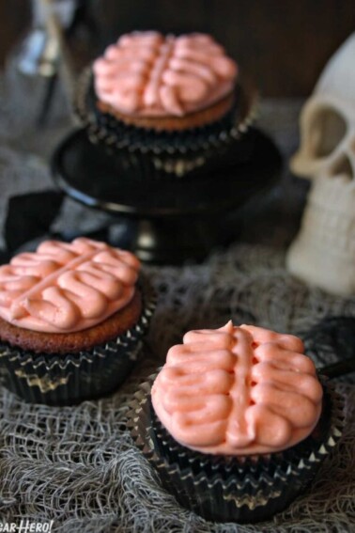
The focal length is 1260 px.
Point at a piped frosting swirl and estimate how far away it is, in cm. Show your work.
Pixel: (238, 392)
Endpoints: (153, 390), (320, 392)
Apparent span = sqrt((320 - 153)^2 + (392 - 390)^2) = 167 px
Actual span: about 5.8 cm
Distance from the camera = focal length * actual span / apparent span = 1260 * 5.8 / 167 = 43.8 cm
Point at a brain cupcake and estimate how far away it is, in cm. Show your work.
Pixel: (238, 422)
Endpoints: (181, 503), (298, 339)
Apparent span = sqrt((298 - 181)^2 + (503 - 339)^2) = 201 px
Actual span: about 7.0 cm
Distance from the camera = focal length * actual span / apparent span = 1260 * 7.0 / 201 = 43.9 cm
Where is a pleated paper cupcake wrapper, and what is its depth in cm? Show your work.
Pixel: (233, 474)
Endpoints: (145, 455), (317, 468)
Apparent span = sqrt((317 - 145)^2 + (468 - 455)^2) = 172 px
Actual span: about 6.1 cm
Distance from the camera = focal length * actual span / apparent span = 1260 * 6.1 / 172 = 44.7 cm
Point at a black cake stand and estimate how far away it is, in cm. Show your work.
Pixel: (166, 196)
Endpoints: (57, 183), (273, 183)
Apparent span = 273 - 57 = 216 px
Actual span: about 10.0 cm
Distance from the camera = focal length * actual span / apparent span = 1260 * 10.0 / 216 = 58.3 cm
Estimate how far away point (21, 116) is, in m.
0.720
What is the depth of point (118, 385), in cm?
52.1
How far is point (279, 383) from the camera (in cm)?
44.0
